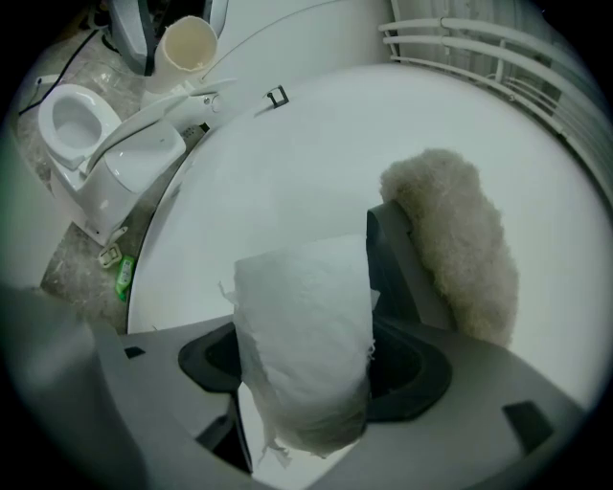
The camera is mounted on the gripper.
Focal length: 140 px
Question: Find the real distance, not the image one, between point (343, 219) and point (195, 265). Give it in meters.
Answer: My estimate is 0.333 meters.

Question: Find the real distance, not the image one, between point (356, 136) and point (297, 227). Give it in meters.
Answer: My estimate is 0.263 meters.

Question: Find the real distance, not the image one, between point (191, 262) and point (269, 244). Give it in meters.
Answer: My estimate is 0.239 meters.

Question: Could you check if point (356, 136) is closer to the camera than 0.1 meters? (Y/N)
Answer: N.

